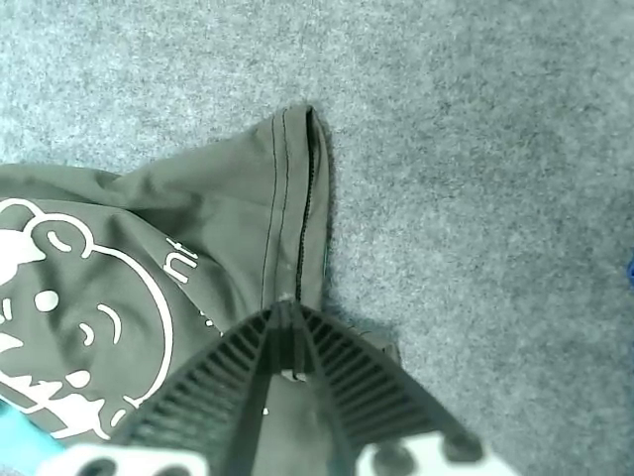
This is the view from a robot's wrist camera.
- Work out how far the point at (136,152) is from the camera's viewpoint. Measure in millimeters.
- 245 millimeters
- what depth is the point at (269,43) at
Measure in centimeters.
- 23.6 centimeters
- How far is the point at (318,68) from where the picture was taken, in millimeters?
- 235 millimeters
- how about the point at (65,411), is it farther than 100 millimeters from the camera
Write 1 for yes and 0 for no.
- 1
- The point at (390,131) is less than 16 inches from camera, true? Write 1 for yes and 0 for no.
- 1
